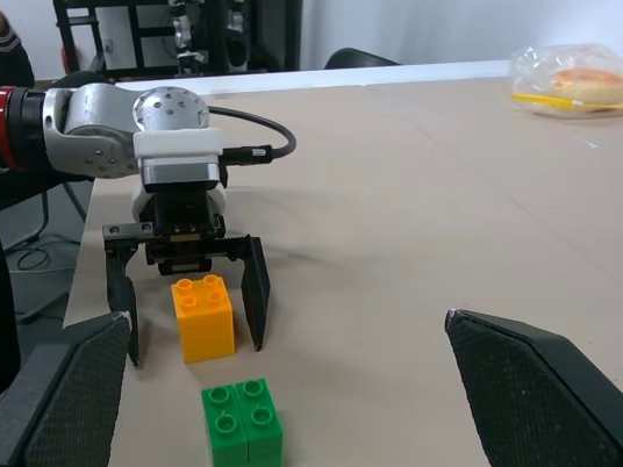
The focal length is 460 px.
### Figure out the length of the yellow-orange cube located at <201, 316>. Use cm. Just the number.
4.8

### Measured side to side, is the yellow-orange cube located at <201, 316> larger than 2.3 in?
no

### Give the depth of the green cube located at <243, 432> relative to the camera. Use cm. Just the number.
18.1

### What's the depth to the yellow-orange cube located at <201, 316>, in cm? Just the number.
24.2

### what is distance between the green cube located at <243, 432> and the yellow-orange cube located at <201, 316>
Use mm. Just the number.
76

